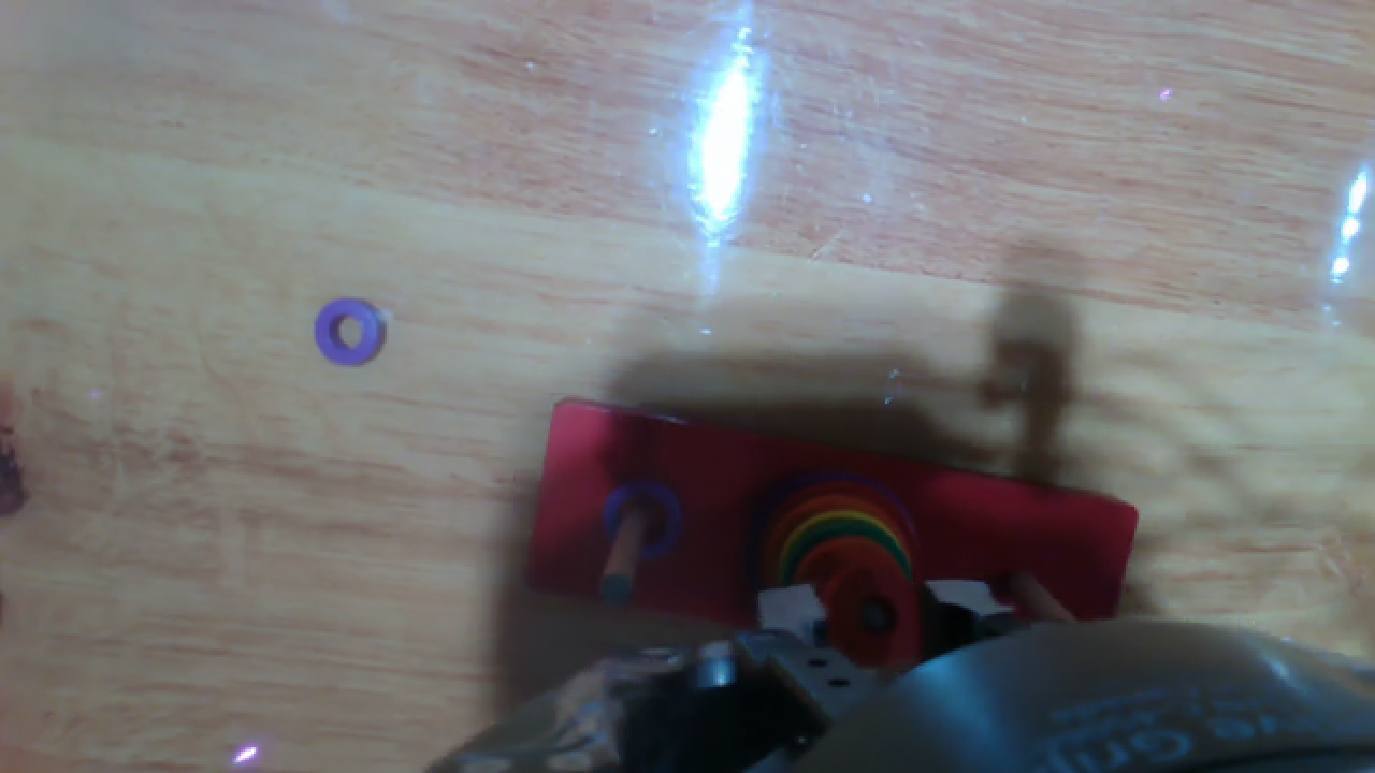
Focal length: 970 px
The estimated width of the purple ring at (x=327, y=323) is 21mm.
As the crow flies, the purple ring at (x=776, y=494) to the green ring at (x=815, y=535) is 37mm.
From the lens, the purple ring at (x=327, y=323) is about 291mm away.
